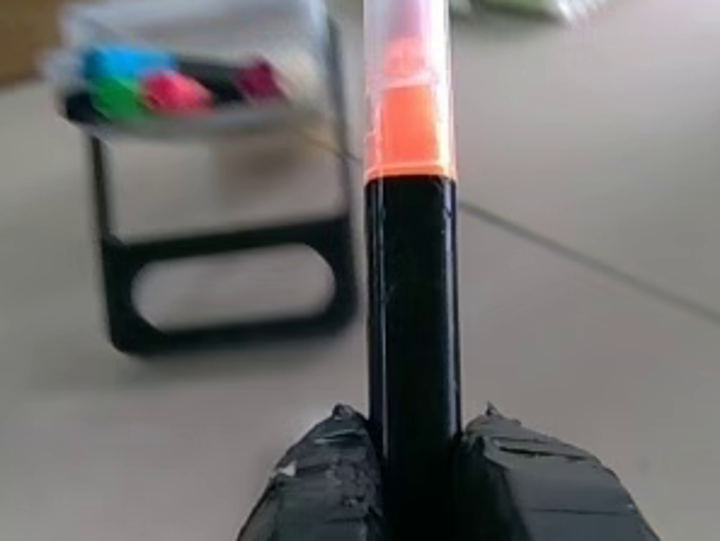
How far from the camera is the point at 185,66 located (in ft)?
0.864

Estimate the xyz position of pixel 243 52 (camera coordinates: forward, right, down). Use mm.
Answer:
(273, -32, -60)

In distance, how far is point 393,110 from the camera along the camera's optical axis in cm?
10.5

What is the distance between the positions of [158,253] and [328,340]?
0.056 m

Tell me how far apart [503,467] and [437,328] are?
20 mm

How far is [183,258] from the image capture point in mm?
268

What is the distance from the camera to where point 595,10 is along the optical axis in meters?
0.446

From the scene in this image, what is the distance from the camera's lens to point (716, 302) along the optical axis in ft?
0.900

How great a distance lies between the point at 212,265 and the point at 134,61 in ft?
0.238

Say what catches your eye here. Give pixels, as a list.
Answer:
- pen holder (209, 163)

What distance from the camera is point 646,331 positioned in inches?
10.62

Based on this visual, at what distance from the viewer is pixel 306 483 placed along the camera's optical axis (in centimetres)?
8.0

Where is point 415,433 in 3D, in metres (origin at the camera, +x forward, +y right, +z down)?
(0.091, 0.005, 0.016)

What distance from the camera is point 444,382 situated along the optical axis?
0.307ft
